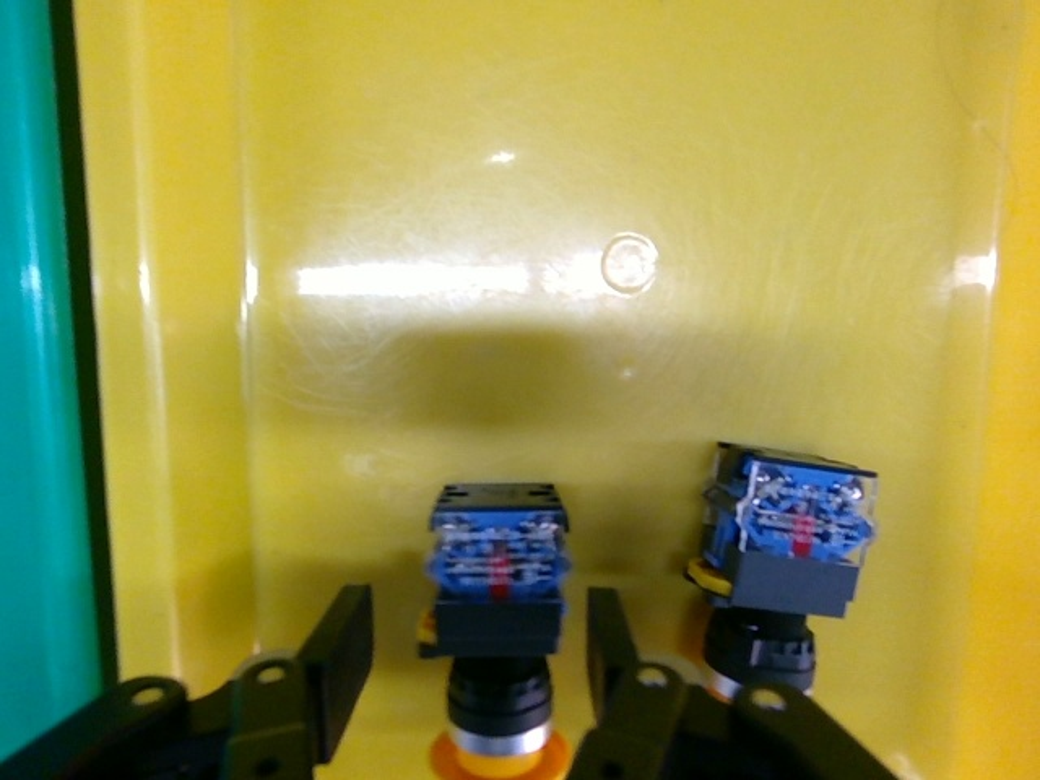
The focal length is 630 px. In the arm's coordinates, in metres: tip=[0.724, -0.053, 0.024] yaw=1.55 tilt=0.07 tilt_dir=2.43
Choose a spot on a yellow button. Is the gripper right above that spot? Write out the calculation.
Yellow button: pixel (498, 563)
Spot straight below the gripper: (482, 621)
Error right in the image ≈ 0.005 m
Error up in the image ≈ 0.017 m
Image right, in the arm's axes = (cos(yaw), sin(yaw)) = (cos(1.55), sin(1.55)) = (0.021, 1.000)
Image up, in the arm's axes = (-sin(yaw), cos(yaw)) = (-1.000, 0.021)
Move = error right * image right + error up * image up = 0.005 * (0.021, 1.000) + 0.017 * (-1.000, 0.021) = (-0.017, 0.005) m
Goal = tip + move = (0.724, -0.053) + (-0.017, 0.005) = (0.707, -0.048) m
Length of the move = sqrt((-0.017)^2 + 0.005^2) = 0.018 m
Lined up (within 0.02 m)? 0.018 < 0.02, so yes
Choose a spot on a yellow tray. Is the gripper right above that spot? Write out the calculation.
Yellow tray: pixel (569, 244)
Spot straight below the gripper: (482, 621)
Error right in the image ≈ 0.026 m
Error up in the image ≈ 0.101 m
Image right, in the arm's axes = (cos(yaw), sin(yaw)) = (cos(1.55), sin(1.55)) = (0.021, 1.000)
Image up, in the arm's axes = (-sin(yaw), cos(yaw)) = (-1.000, 0.021)
Move = error right * image right + error up * image up = 0.026 * (0.021, 1.000) + 0.101 * (-1.000, 0.021) = (-0.100, 0.028) m
Goal = tip + move = (0.724, -0.053) + (-0.100, 0.028) = (0.624, -0.025) m
Length of the move = sqrt((-0.100)^2 + 0.028^2) = 0.104 m
Lined up (within 0.02 m)? 0.104 >= 0.02, so no
